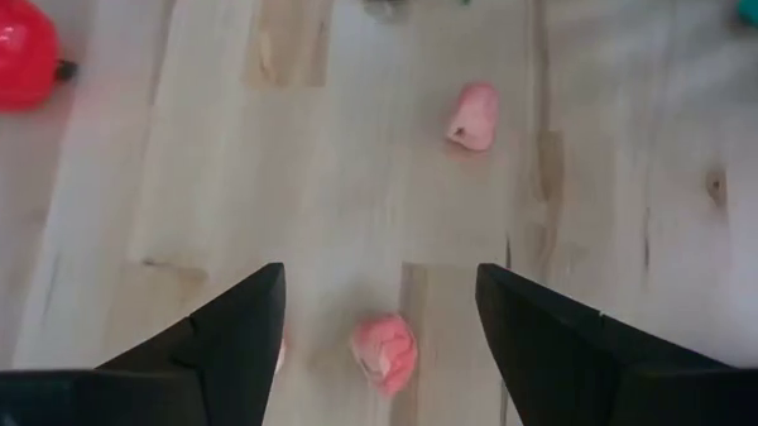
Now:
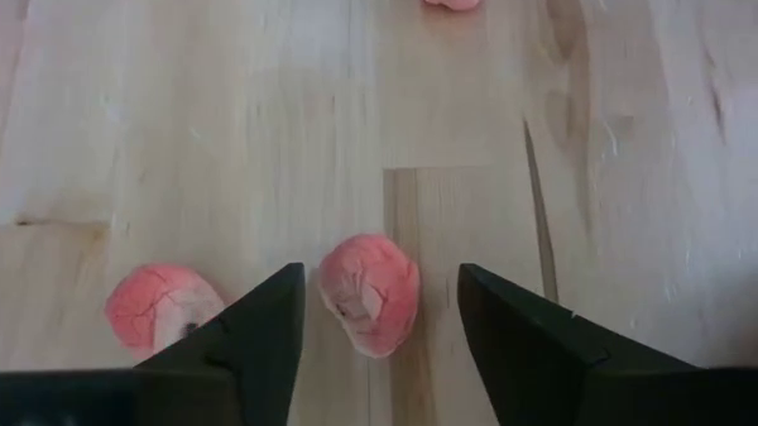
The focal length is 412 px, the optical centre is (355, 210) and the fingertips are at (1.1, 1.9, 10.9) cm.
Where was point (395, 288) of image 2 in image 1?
[400, 358]
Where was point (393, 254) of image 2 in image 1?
[402, 335]
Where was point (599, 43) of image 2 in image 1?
[571, 192]
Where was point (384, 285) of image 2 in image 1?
[393, 355]
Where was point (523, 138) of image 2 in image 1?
[505, 251]
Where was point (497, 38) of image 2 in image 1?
[497, 175]
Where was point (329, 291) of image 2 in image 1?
[359, 352]
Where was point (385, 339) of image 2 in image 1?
[389, 389]
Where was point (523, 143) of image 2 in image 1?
[504, 254]
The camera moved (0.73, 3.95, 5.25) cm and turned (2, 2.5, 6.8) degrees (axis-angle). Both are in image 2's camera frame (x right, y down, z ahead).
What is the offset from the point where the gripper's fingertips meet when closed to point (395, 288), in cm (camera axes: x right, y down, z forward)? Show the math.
In image 1: (400, 358)
Lens distortion: small
Corrected for the turn = (400, 358) rotated by (-2, -2.5, -6.8) degrees = (401, 368)
Parallax in y = 368 - 288 = 80 px
Pixels from centre = 368 - 210 = 158 px
Depth = (focal length · move down - pixels from centre · move ahead) / parallax = (412 · 3.95 - 158 · 5.25) / 80 = (1627.4 - 829.5) / 80 = 797.9 / 80 = 10.0 cm
Right of the camera = (x - centre x) · depth / focal length = (395 - 355) · 10.0 / 412 = 1.0 cm
Down from the camera = (y - centre y) · depth / focal length = (288 - 210) · 10.0 / 412 = 1.9 cm
Offset = (right, down, depth) - fingertips = (1.0, 1.9, 10.0) - (1.1, 1.9, 10.9) = (-0.1, 0.0, -0.9) cm
Between the fingers? yes
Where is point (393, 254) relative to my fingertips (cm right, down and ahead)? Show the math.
In image 1: (402, 335)
Lens distortion: small
Corrected for the turn = (402, 335) rotated by (-2, -2.5, -6.8) degrees = (400, 345)
Parallax in y = 345 - 254 = 91 px
Pixels from centre = 345 - 210 = 135 px
Depth = (focal length · move down - pixels from centre · move ahead) / parallax = (412 · 3.95 - 135 · 5.25) / 91 = (1627.4 - 708.75) / 91 = 918.65 / 91 = 10.1 cm
Right of the camera = (x - centre x) · depth / focal length = (393 - 355) · 10.1 / 412 = 0.9 cm
Down from the camera = (y - centre y) · depth / focal length = (254 - 210) · 10.1 / 412 = 1.1 cm
Offset = (right, down, depth) - fingertips = (0.9, 1.1, 10.1) - (1.1, 1.9, 10.9) = (-0.2, -0.8, -0.8) cm
Between the fingers? maybe
